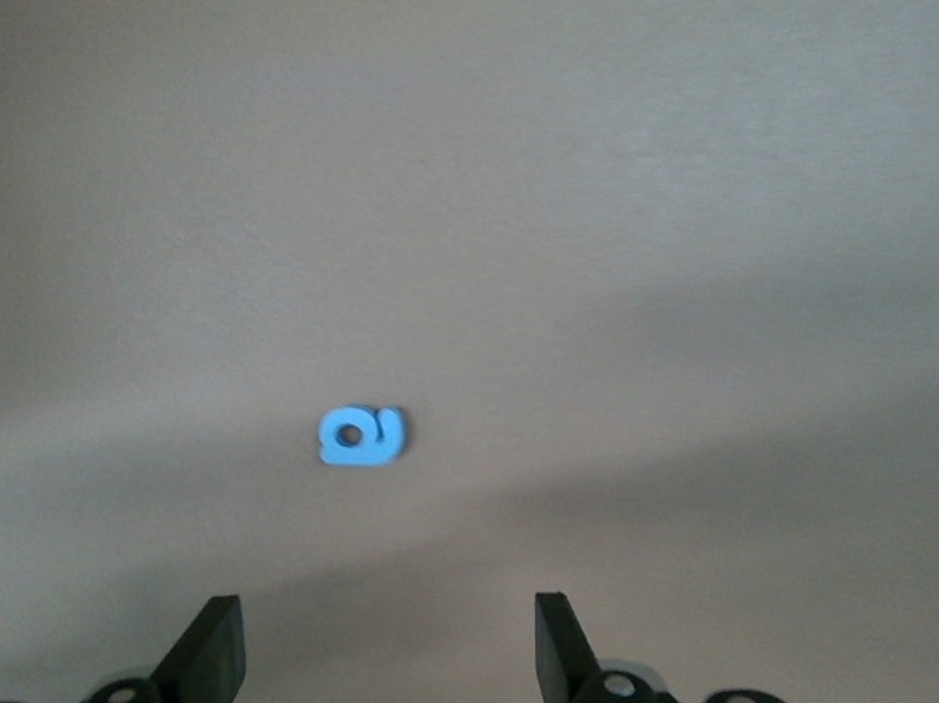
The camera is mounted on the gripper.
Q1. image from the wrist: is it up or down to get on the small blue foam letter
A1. up

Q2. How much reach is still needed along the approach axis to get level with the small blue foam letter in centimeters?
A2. 9.0 cm

